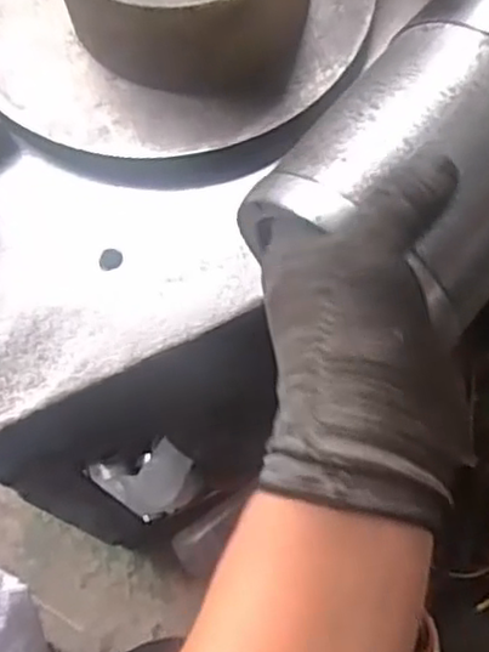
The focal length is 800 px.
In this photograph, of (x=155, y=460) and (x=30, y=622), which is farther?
(x=155, y=460)

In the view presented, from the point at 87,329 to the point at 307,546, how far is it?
21.2 centimetres

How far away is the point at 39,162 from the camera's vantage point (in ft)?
1.563

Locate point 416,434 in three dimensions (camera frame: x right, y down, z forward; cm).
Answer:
(5.9, 3.6, 27.1)

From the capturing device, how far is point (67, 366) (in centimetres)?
42.9

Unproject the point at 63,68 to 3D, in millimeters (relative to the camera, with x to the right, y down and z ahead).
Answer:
(-107, -154, 476)

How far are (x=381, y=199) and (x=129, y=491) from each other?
505 mm

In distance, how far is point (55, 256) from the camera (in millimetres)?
456

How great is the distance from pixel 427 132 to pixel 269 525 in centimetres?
17.5

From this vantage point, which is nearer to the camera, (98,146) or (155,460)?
(98,146)

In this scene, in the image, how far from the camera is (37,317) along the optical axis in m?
0.443

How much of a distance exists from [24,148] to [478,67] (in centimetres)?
27.1

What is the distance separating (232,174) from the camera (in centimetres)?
45.4

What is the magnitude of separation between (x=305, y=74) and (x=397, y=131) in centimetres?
14.5

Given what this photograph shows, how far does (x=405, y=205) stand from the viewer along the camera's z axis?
28.9 cm

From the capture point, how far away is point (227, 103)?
458mm

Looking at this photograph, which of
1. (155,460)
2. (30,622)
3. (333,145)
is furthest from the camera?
(155,460)

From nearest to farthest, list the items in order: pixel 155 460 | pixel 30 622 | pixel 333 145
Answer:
pixel 333 145 < pixel 30 622 < pixel 155 460

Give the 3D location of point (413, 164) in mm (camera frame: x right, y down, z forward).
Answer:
(66, -63, 302)

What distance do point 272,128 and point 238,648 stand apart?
0.949ft

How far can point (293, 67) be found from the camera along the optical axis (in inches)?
18.20

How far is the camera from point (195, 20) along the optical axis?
1.334ft

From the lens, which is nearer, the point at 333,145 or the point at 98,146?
the point at 333,145
